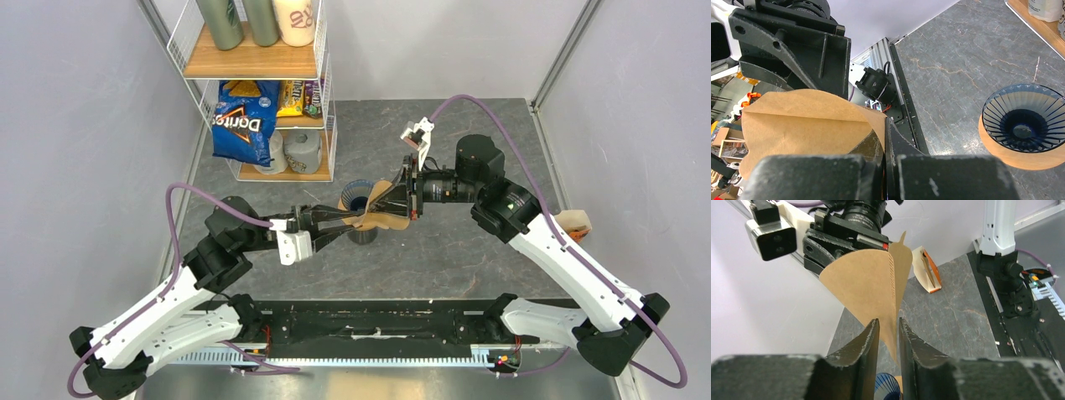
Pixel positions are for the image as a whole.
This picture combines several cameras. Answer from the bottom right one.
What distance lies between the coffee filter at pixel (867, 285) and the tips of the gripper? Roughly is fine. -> 0.04 m.
